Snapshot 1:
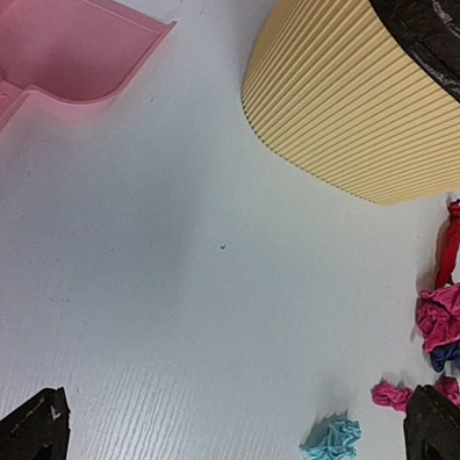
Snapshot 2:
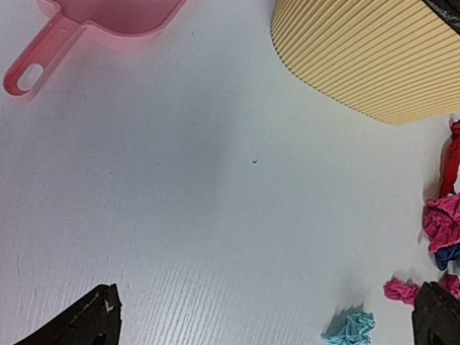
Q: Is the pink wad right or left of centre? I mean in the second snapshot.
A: Right
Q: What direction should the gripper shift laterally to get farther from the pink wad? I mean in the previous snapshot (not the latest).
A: Left
